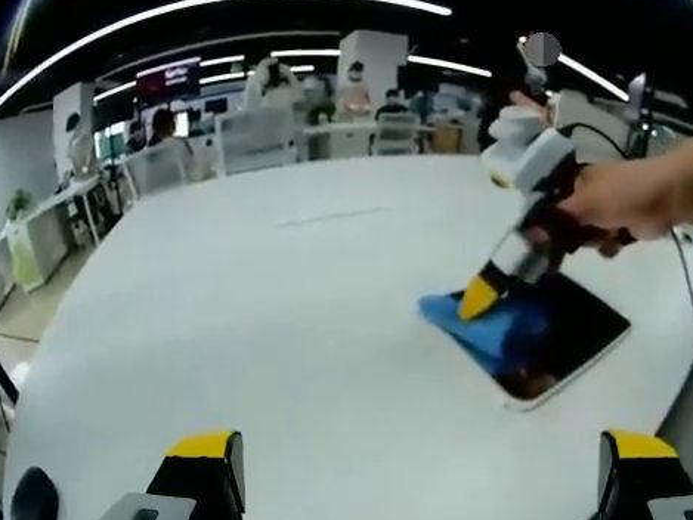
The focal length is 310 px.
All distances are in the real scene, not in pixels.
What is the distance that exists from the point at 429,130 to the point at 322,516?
4.382 metres

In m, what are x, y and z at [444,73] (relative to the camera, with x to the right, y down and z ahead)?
(1.383, -3.080, 4.261)

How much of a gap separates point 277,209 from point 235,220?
0.314 ft

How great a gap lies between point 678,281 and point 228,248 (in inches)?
33.63

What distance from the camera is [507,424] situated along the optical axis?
0.632 feet

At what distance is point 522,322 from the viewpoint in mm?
239

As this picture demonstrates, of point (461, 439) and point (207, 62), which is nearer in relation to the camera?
point (461, 439)

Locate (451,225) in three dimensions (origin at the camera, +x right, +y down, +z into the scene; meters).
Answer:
(0.191, -0.067, 0.555)

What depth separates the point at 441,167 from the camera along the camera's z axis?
1.074m

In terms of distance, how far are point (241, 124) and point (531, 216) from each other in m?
1.942

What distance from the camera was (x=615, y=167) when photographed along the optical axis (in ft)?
0.567

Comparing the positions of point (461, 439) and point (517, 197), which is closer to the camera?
point (461, 439)

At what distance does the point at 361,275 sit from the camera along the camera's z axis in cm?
40.5

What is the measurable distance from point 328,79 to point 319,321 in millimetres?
5322

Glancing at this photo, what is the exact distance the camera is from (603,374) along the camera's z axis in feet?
0.699

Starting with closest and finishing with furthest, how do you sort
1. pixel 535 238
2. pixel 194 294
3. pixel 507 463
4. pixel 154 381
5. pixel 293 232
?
pixel 507 463 < pixel 535 238 < pixel 154 381 < pixel 194 294 < pixel 293 232

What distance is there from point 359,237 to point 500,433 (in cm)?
38.1

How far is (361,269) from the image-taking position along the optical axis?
0.420 m

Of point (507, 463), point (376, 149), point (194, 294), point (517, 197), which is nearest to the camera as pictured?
point (507, 463)

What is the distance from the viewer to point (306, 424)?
21.5 centimetres

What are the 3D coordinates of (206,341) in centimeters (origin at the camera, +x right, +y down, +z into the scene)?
(-15.5, 8.2, 30.6)

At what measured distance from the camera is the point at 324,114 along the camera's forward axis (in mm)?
3219
